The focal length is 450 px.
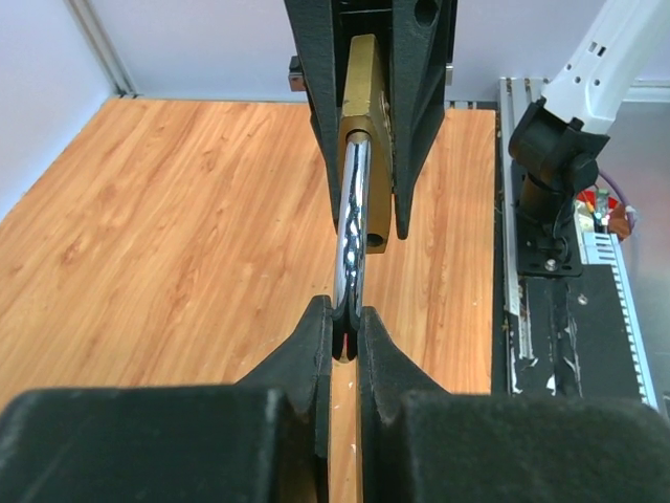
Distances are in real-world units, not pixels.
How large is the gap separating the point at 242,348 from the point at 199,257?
0.15 meters

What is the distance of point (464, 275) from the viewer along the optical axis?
521 mm

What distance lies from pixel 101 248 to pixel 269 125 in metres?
0.32

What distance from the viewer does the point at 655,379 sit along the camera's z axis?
1.370 feet

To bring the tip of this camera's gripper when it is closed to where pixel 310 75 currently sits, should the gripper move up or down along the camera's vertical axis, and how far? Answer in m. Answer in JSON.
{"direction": "up", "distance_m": 0.085}

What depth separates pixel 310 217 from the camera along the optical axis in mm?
608

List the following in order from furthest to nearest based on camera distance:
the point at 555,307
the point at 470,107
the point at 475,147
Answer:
the point at 470,107, the point at 475,147, the point at 555,307

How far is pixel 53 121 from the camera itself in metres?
0.77

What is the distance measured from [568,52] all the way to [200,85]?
66.4 centimetres

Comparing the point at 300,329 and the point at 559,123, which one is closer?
the point at 300,329

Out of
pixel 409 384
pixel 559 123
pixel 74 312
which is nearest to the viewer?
pixel 409 384

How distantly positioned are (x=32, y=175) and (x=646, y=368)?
0.88m

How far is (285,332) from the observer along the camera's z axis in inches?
19.78

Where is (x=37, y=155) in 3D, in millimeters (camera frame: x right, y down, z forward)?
(-487, -157, 748)

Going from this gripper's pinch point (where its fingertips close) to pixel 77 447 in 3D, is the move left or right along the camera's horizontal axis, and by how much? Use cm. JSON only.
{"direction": "left", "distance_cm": 2.2}

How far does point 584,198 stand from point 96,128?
2.596 ft

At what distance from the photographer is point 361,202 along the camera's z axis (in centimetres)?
13.3

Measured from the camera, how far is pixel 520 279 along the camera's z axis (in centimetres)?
50.9

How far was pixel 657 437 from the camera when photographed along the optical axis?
32 mm

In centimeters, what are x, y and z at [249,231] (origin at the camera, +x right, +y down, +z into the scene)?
(-11.3, -2.7, 60.6)

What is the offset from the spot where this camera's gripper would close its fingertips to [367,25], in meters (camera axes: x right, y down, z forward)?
(0.009, -0.105, 0.020)

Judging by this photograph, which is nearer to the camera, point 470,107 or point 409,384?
point 409,384

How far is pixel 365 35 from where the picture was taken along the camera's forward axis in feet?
0.55

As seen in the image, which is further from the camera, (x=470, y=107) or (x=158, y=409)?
(x=470, y=107)

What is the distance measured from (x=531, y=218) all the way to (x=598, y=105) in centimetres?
15.9

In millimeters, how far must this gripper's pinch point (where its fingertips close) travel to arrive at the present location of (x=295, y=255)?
425

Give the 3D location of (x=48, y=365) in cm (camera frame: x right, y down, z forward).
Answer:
(-32.2, 12.8, 51.2)
